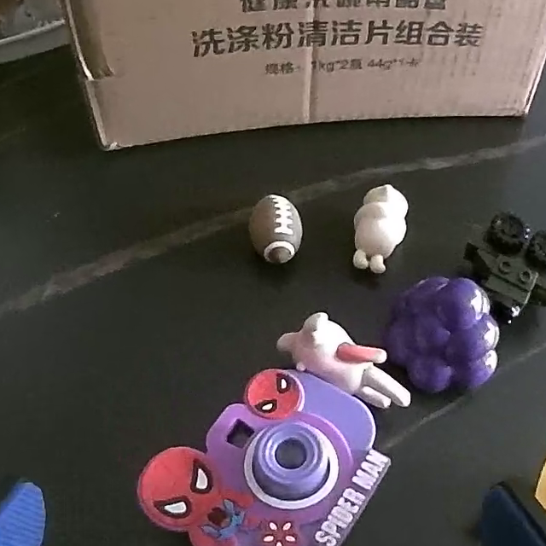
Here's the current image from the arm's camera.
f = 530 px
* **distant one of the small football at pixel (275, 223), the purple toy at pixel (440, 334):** the small football
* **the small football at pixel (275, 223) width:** 2.0 centimetres
